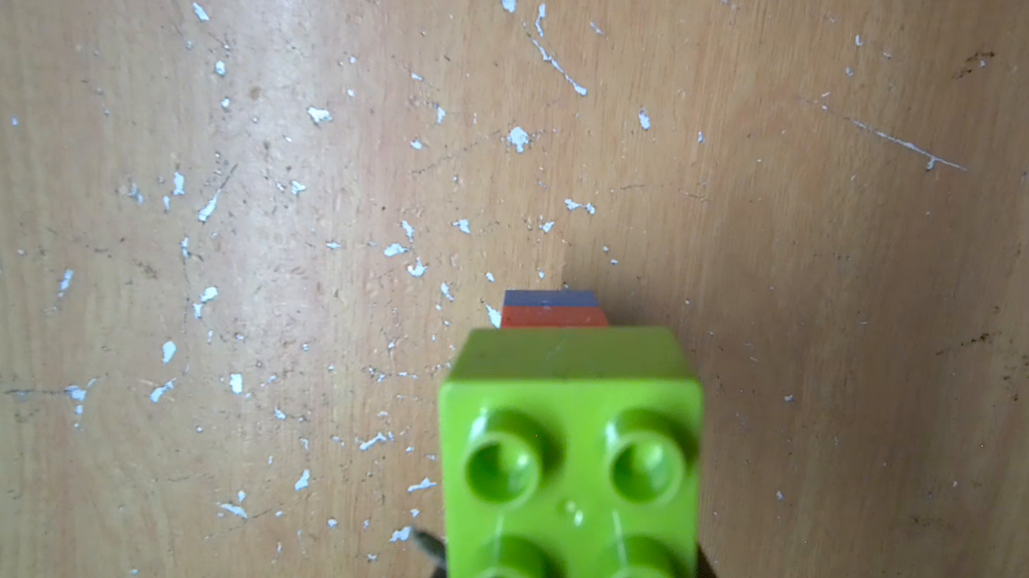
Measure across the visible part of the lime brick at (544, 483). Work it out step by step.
Physical size ≈ 3.1 cm
Opposite edges: (442, 483), (698, 485)
Apparent size = sqrt((698 - 442)^2 + (485 - 483)^2) = 256 px
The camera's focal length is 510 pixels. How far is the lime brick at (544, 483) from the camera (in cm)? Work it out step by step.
Depth = focal length * physical size / apparent size = 510 * 3.1 / 256 = 6.2 cm
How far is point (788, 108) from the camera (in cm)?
21.3
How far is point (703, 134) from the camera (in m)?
0.212
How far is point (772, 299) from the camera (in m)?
0.226
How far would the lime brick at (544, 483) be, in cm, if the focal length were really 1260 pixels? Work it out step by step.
Depth = focal length * physical size / apparent size = 1260 * 3.1 / 256 = 15.3 cm
